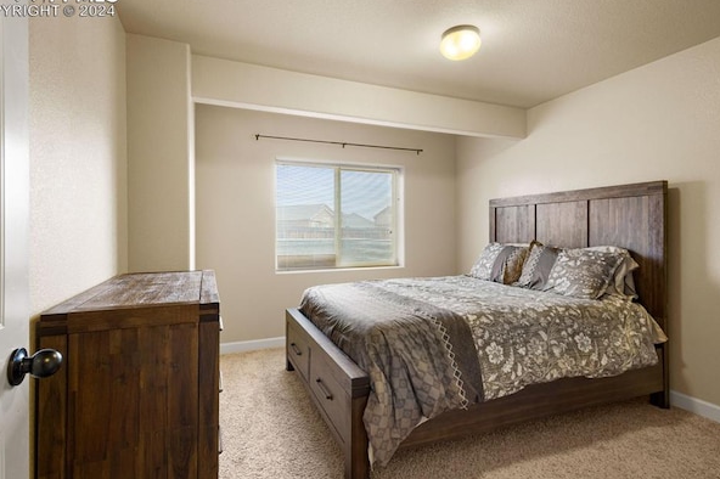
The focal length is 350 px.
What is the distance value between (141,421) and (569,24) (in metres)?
2.89

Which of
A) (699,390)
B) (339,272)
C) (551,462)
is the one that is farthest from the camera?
(339,272)

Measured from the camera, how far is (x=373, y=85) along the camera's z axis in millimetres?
3026

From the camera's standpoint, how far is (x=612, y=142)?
288 centimetres

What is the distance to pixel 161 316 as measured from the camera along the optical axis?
1.13 meters

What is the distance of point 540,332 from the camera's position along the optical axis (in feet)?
6.82

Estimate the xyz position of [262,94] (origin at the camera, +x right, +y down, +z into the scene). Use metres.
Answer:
(-0.75, -1.11, 2.67)

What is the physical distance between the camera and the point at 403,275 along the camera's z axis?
4309mm

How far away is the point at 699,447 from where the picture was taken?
6.65ft

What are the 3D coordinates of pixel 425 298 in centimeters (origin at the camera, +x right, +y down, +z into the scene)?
(45, 41, 247)

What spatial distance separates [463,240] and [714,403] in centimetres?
258

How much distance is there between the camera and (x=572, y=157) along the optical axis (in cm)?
320

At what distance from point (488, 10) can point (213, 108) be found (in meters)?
2.55

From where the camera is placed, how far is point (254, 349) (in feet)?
11.6

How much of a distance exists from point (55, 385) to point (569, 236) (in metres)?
3.49

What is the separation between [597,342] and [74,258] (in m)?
2.77

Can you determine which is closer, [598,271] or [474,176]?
[598,271]

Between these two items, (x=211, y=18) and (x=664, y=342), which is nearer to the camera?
(x=211, y=18)

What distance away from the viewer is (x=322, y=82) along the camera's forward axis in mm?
2852

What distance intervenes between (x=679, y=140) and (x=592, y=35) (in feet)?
3.19

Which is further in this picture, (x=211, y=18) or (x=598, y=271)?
(x=598, y=271)

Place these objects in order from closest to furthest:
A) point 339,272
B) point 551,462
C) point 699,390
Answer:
point 551,462 → point 699,390 → point 339,272

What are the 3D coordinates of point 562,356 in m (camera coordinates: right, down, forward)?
(1.17, 0.68, 2.08)
